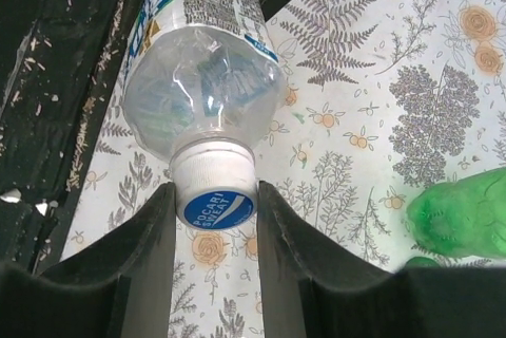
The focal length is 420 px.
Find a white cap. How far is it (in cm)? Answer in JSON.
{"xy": [212, 171], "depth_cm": 13.7}
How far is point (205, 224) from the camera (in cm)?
14.7
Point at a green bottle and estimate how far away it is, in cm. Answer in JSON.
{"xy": [500, 213], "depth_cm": 25.6}
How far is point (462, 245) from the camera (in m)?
0.298
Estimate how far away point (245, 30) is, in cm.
17.1
